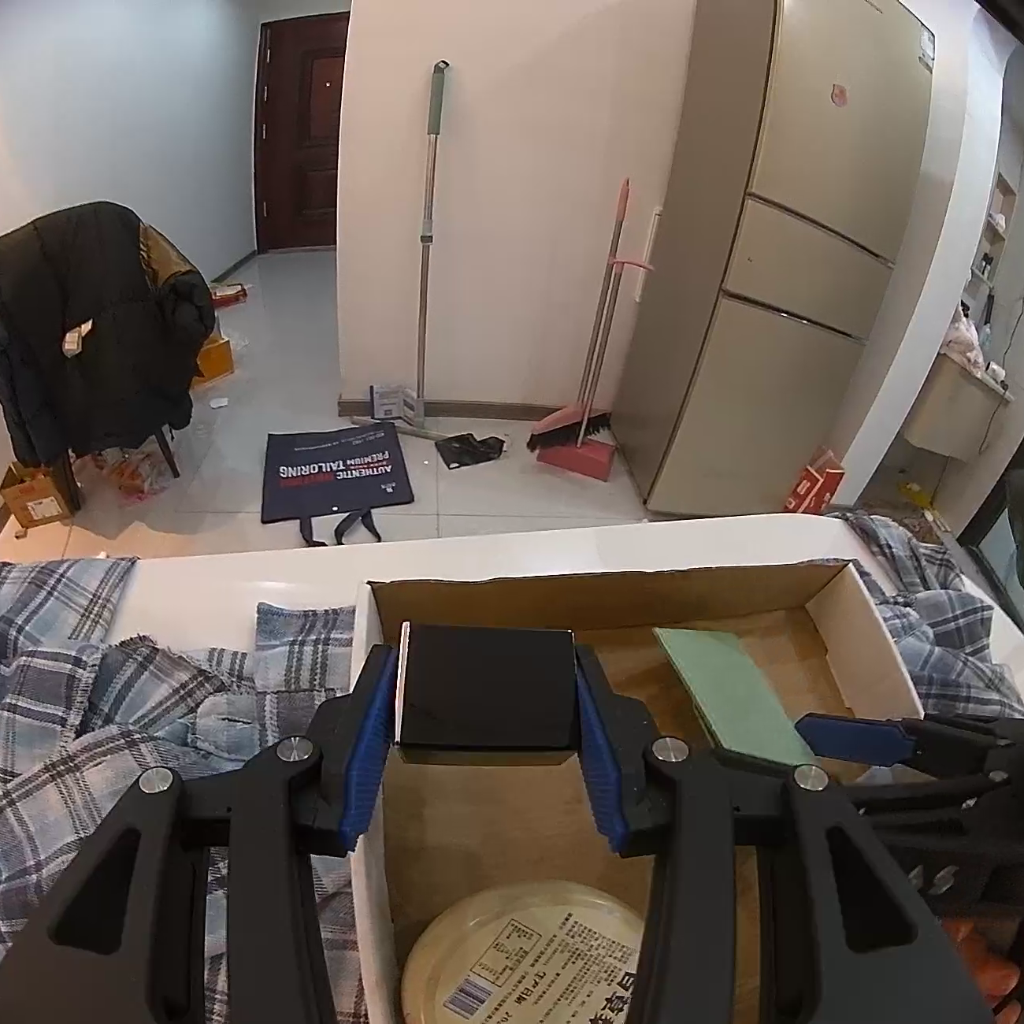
Between the black oblong box at pixel 475,688 and the cardboard tray at pixel 453,829, the nearer to the camera turns out to be the black oblong box.
The width across the black oblong box at pixel 475,688 works out to 0.039 metres.
The Euclidean distance from the cardboard tray at pixel 453,829 to the black oblong box at pixel 475,688 measures 0.081 metres.
